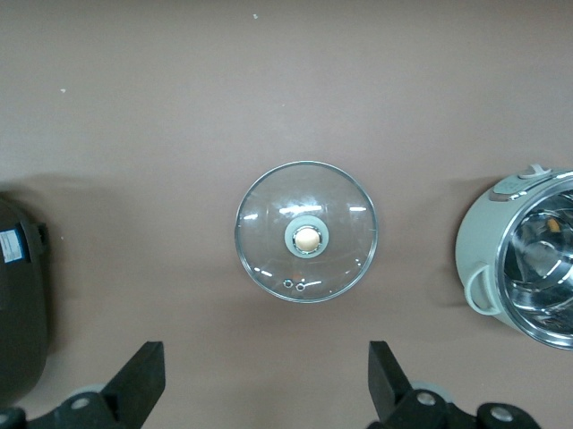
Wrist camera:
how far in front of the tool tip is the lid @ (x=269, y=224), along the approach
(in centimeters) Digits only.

42.4

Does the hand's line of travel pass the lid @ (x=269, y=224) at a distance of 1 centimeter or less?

Nope.

